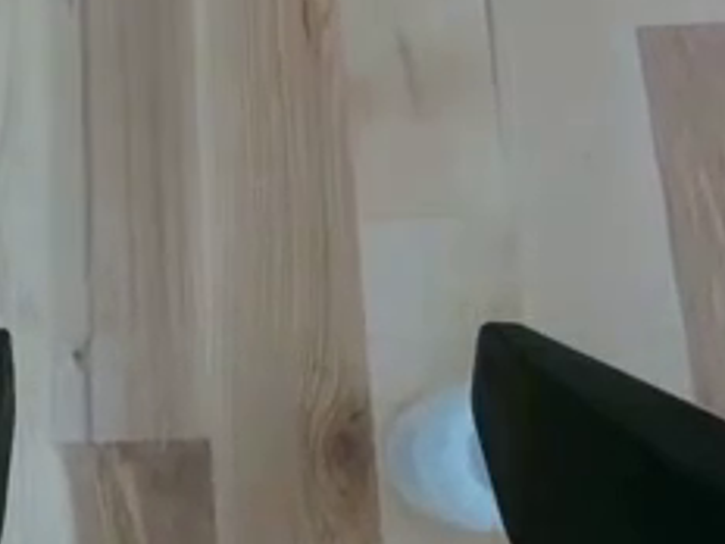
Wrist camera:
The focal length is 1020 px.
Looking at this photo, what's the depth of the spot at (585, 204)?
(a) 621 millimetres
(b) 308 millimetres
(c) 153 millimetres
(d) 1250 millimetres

b

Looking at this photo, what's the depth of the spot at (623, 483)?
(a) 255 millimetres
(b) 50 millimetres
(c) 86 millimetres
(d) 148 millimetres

c

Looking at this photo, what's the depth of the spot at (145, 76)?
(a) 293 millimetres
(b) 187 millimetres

a

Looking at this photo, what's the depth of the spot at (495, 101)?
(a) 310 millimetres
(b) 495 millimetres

a

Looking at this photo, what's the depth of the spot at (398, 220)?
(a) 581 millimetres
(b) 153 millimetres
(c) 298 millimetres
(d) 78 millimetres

c

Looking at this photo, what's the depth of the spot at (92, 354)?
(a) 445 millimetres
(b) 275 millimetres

b

